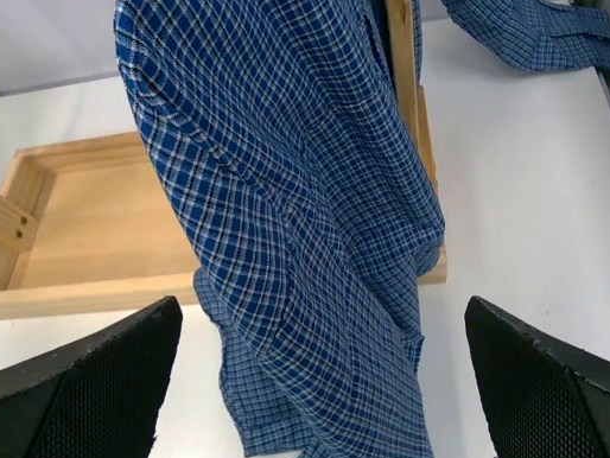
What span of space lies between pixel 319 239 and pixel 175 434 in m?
0.358

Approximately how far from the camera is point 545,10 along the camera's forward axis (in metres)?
0.605

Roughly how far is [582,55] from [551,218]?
9.68 inches

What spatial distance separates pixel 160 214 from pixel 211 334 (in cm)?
18.8

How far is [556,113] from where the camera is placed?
55.4 centimetres

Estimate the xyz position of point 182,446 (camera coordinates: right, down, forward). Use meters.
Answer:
(-0.123, 0.218, 0.465)

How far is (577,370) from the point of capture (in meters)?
0.084

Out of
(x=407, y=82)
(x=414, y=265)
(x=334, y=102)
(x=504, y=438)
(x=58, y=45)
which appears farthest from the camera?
(x=58, y=45)

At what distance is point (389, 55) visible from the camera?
0.283 m

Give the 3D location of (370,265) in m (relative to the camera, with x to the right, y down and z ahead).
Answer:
(0.044, 0.024, 0.307)

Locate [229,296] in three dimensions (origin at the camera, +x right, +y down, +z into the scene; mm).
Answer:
(-27, 24, 171)

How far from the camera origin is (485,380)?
0.126 metres

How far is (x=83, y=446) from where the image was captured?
0.299ft

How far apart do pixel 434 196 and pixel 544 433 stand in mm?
231

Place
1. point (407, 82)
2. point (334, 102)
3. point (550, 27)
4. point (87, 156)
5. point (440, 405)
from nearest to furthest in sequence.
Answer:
point (334, 102) < point (407, 82) < point (440, 405) < point (550, 27) < point (87, 156)

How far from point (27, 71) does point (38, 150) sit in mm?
263

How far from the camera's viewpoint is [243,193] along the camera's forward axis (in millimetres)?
161

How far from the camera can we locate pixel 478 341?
13.2cm

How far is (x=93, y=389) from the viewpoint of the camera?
3.74 inches

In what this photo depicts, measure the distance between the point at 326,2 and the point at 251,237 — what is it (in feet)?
0.339

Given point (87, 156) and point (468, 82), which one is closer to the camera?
point (468, 82)

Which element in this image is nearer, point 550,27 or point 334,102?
point 334,102

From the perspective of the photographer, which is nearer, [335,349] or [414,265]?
[335,349]
